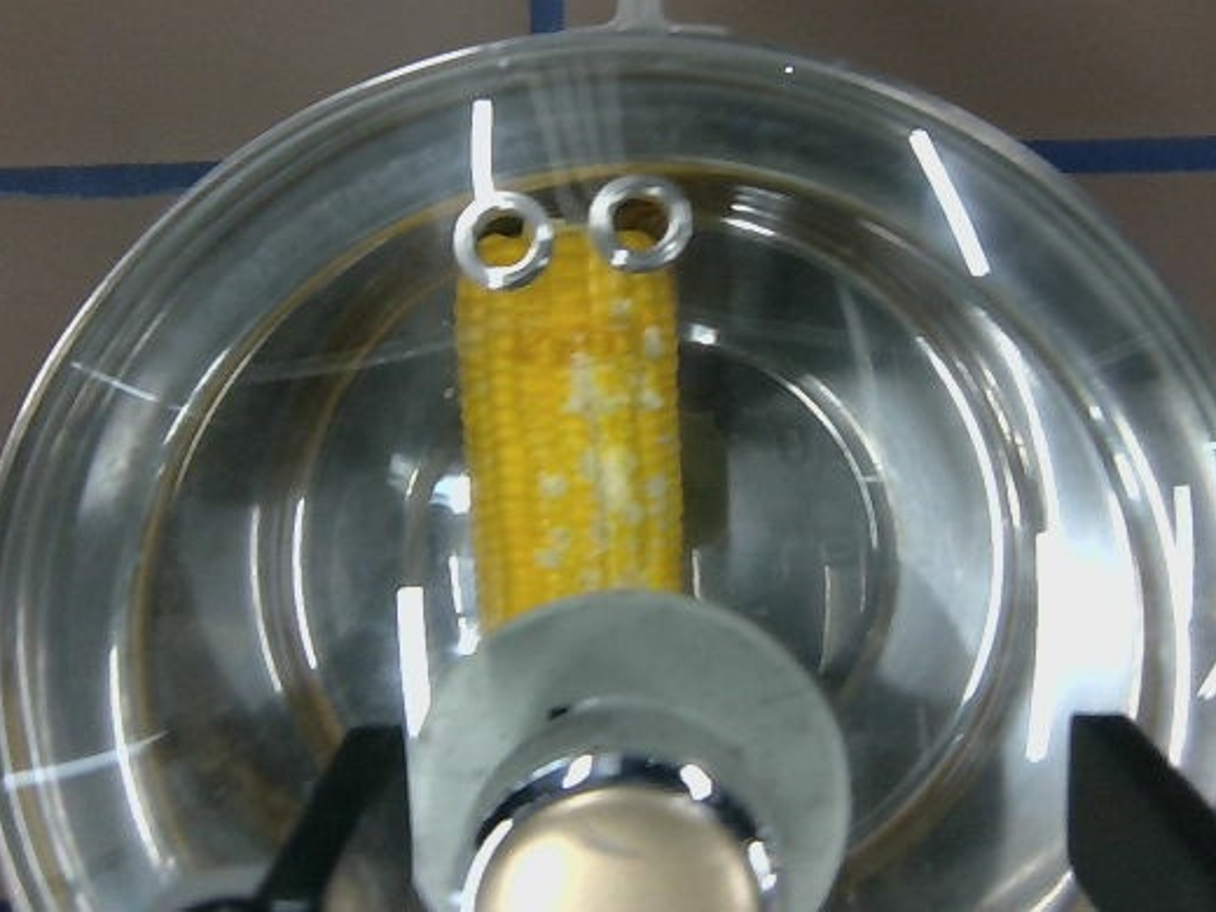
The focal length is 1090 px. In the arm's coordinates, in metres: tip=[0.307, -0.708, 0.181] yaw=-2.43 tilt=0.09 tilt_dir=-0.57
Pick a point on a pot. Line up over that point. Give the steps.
Pot: pixel (903, 454)
Going straight down, the gripper lands at: (729, 733)
Error right in the image ≈ 0.052 m
Error up in the image ≈ 0.025 m
Image right, in the arm's axes = (cos(yaw), sin(yaw)) = (cos(-2.43), sin(-2.43)) = (-0.757, -0.653)
Image up, in the arm's axes = (-sin(yaw), cos(yaw)) = (0.653, -0.757)
Move = error right × image right + error up × image up = 0.052 × (-0.757, -0.653) + 0.025 × (0.653, -0.757) = (-0.023, -0.053) m
Target = tip + move = (0.307, -0.708) + (-0.023, -0.053) = (0.284, -0.761) m
Length of the move = √((-0.023)² + (-0.053)²) = 0.058 m
Lined up before the move (within 0.02 m)? 0.058 ≥ 0.02, so no
